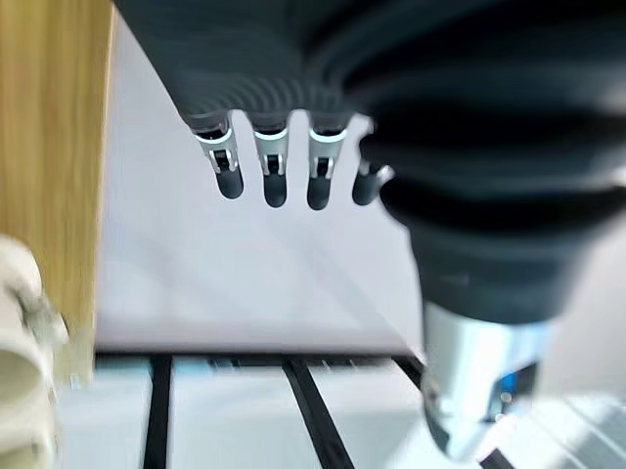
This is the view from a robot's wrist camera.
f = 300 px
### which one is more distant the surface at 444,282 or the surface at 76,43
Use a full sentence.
Between the surface at 444,282 and the surface at 76,43, the object deeper in the scene is the surface at 76,43.

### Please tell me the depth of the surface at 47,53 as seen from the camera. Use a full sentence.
Judging by eye, the surface at 47,53 is 0.134 m from the camera.

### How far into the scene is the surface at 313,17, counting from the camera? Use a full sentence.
In this image, the depth of the surface at 313,17 is roughly 0.047 m.

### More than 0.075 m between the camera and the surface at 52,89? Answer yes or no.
yes

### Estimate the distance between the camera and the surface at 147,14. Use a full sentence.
Seen from the camera, the surface at 147,14 lies at a depth of 0.055 m.

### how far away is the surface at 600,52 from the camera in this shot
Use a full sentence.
The surface at 600,52 sits 0.034 m from the camera.

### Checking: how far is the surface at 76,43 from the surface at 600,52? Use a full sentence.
The straight-line distance between the surface at 76,43 and the surface at 600,52 is 0.190 m.

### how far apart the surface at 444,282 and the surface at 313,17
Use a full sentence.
The distance from the surface at 444,282 to the surface at 313,17 is 0.053 m.

